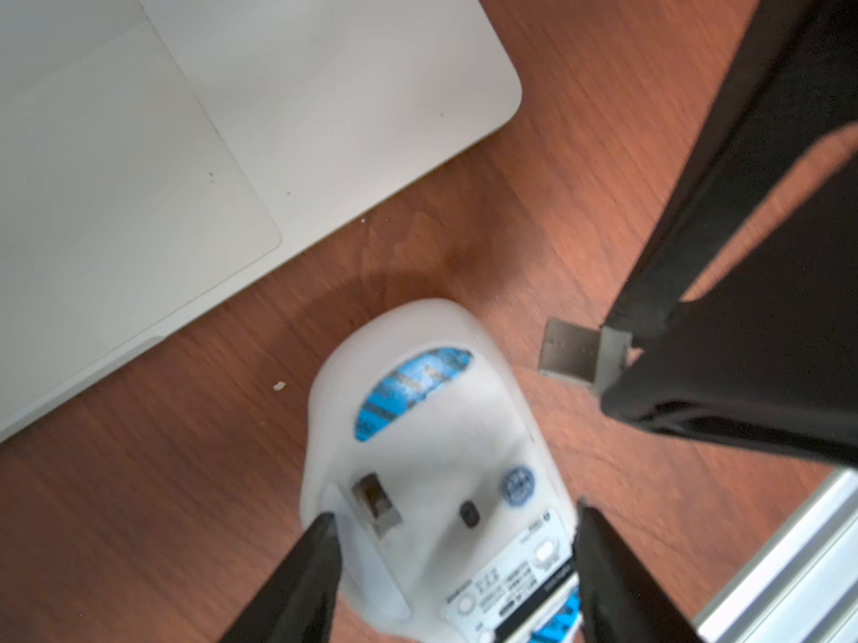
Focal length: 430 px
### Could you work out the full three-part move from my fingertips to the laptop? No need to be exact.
0.09 m left, 0.08 m up, 0.06 m forward

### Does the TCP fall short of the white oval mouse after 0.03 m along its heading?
No

